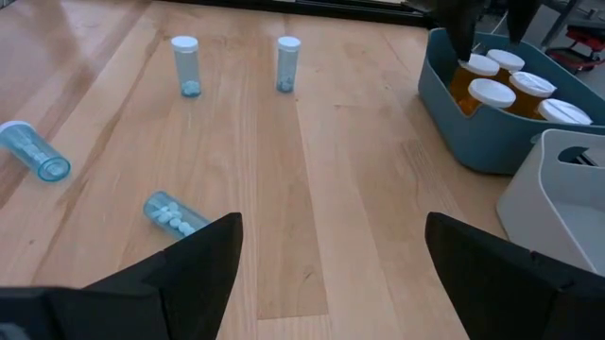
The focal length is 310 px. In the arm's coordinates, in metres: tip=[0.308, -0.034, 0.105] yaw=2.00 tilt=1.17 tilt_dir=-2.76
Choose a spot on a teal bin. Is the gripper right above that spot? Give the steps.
Teal bin: at (490, 138)
Going straight down, the gripper lands at: (298, 337)
Offset right in the image ≈ 0.172 m
Offset up in the image ≈ 0.162 m
Image right, in the arm's axes = (cos(yaw), sin(yaw)) = (cos(2.00), sin(2.00)) = (-0.416, 0.909)
Image up, in the arm's axes = (-sin(yaw), cos(yaw)) = (-0.909, -0.416)
Move = offset right × image right + offset up × image up = 0.172 × (-0.416, 0.909) + 0.162 × (-0.909, -0.416) = (-0.219, 0.089) m
Target = tip + move = (0.308, -0.034) + (-0.219, 0.089) = (0.089, 0.055) m
Length of the move = √((-0.219)² + 0.089²) = 0.236 m
Lined up (within 0.02 m)? 0.236 ≥ 0.02, so no
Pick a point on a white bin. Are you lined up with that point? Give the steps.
White bin: at (560, 190)
Going straight down, the gripper lands at: (298, 337)
Offset right in the image ≈ 0.246 m
Offset up in the image ≈ 0.132 m
Image right, in the arm's axes = (cos(yaw), sin(yaw)) = (cos(2.00), sin(2.00)) = (-0.416, 0.909)
Image up, in the arm's axes = (-sin(yaw), cos(yaw)) = (-0.909, -0.416)
Move = offset right × image right + offset up × image up = 0.246 × (-0.416, 0.909) + 0.132 × (-0.909, -0.416) = (-0.222, 0.169) m
Target = tip + move = (0.308, -0.034) + (-0.222, 0.169) = (0.086, 0.135) m
Length of the move = √((-0.222)² + 0.169²) = 0.279 m
Lined up (within 0.02 m)? 0.279 ≥ 0.02, so no
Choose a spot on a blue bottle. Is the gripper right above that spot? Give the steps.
Blue bottle: at (22, 140)
Going straight down, the gripper lands at: (298, 337)
Offset right in the image ≈ -0.230 m
Offset up in the image ≈ 0.129 m
Image right, in the arm's axes = (cos(yaw), sin(yaw)) = (cos(2.00), sin(2.00)) = (-0.416, 0.909)
Image up, in the arm's axes = (-sin(yaw), cos(yaw)) = (-0.909, -0.416)
Move = offset right × image right + offset up × image up = -0.230 × (-0.416, 0.909) + 0.129 × (-0.909, -0.416) = (-0.022, -0.263) m
Target = tip + move = (0.308, -0.034) + (-0.022, -0.263) = (0.286, -0.297) m
Length of the move = √((-0.022)² + (-0.263)²) = 0.264 m
Lined up (within 0.02 m)? 0.264 ≥ 0.02, so no
